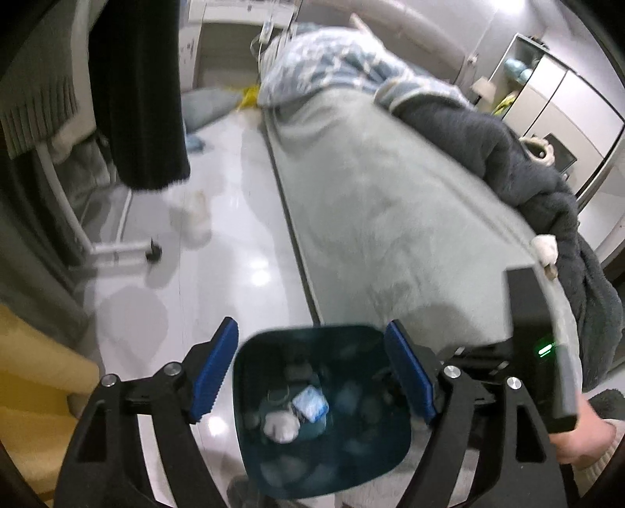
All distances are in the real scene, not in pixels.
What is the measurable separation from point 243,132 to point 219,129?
0.121 metres

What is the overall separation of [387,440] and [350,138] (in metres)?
0.531

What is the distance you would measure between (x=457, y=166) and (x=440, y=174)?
0.356 ft

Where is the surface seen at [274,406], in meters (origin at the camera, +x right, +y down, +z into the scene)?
(-0.077, 0.319, 0.447)

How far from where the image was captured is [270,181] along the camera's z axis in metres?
0.854

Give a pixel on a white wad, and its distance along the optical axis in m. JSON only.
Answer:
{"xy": [279, 427], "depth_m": 0.402}

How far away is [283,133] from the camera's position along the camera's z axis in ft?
2.334

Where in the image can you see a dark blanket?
(508, 156)

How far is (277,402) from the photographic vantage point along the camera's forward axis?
0.454m

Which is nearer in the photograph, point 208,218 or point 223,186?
point 208,218

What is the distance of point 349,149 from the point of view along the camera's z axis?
41.2 cm

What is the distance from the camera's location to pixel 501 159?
34.3cm

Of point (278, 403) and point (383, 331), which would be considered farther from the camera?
point (278, 403)

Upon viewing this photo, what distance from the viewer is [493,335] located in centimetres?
19.4

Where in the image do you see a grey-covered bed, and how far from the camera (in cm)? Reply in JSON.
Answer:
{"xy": [371, 215], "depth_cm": 35.0}

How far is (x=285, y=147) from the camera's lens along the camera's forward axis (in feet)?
2.308

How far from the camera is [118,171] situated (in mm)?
292

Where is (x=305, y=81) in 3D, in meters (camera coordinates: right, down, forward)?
(-0.012, -0.494, 0.535)

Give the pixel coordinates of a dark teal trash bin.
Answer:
(274, 351)

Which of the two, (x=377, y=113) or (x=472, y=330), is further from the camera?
(x=377, y=113)

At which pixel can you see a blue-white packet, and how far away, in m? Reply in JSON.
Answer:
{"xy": [311, 403], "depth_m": 0.452}

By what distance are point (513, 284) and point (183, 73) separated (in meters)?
1.576
